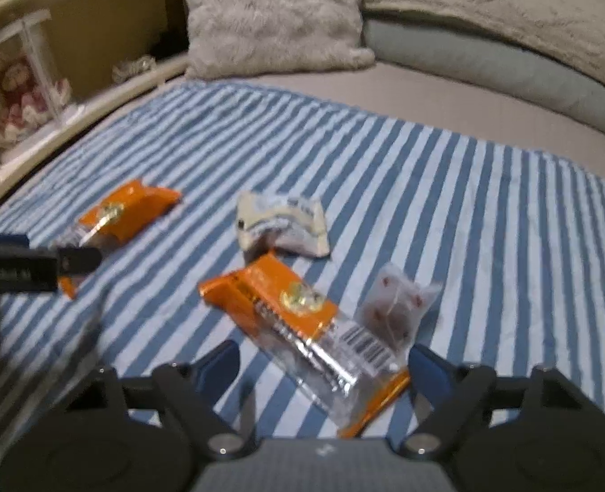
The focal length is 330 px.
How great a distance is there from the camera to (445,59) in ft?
1.86

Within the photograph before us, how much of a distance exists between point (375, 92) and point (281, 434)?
1.658 ft

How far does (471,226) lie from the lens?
248 millimetres

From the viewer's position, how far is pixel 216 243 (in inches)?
9.94

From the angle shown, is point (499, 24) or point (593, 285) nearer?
point (593, 285)

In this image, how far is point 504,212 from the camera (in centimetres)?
25.7

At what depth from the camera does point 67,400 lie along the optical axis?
6.4 cm

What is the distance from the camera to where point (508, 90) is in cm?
53.1

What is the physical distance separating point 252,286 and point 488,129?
0.41 metres

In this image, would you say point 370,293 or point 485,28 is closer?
point 370,293

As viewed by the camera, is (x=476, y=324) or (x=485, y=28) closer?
(x=476, y=324)

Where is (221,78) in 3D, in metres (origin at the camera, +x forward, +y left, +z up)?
(0.553, 0.154, 0.313)

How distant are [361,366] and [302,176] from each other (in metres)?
0.20

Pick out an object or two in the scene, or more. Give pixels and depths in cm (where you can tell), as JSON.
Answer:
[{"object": "white packet", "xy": [284, 227], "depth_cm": 24.2}, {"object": "small clear packet", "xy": [396, 307]}]

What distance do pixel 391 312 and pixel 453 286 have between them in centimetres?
5.8

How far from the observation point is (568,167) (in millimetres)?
295

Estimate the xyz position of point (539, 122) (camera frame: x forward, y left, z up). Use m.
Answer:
(0.443, -0.406, 0.228)

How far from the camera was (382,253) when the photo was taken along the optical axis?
0.24m
